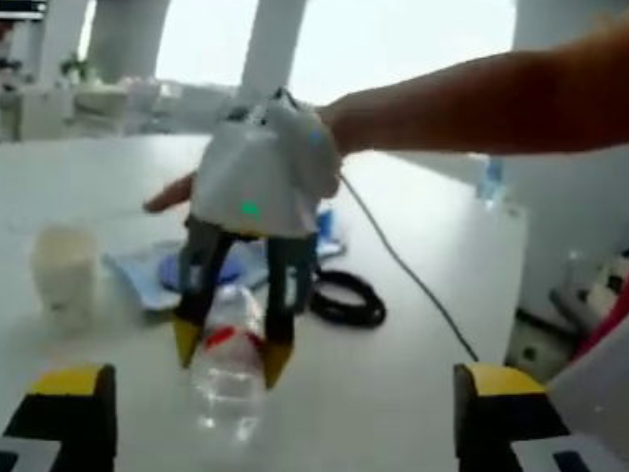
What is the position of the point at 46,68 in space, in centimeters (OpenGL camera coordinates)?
(-401.6, 254.4, -368.6)

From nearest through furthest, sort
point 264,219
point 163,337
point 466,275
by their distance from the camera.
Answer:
point 264,219
point 163,337
point 466,275

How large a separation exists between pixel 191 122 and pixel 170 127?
0.191 m

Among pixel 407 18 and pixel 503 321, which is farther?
pixel 407 18

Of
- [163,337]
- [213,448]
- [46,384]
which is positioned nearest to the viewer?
[46,384]

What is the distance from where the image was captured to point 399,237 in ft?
2.345

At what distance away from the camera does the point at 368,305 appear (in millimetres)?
418

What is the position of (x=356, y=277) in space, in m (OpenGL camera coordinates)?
(0.058, -0.056, -0.477)

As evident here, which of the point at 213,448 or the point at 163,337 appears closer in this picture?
the point at 213,448

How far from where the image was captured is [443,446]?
24.7 cm

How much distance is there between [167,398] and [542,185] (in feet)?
7.649

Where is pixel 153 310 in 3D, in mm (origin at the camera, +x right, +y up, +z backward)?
(-162, -77, -324)

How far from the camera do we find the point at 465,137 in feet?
0.763

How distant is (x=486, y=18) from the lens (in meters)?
1.846

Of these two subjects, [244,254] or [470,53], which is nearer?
[244,254]

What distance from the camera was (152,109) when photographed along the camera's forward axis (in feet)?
8.166

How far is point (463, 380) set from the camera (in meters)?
0.105

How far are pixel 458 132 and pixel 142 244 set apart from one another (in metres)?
0.406

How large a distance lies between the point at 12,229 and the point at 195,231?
36.2cm

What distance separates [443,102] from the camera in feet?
0.740

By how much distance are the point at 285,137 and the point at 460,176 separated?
2300mm

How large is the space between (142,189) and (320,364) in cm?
49.2

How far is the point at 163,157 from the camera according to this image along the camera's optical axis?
2.834 feet
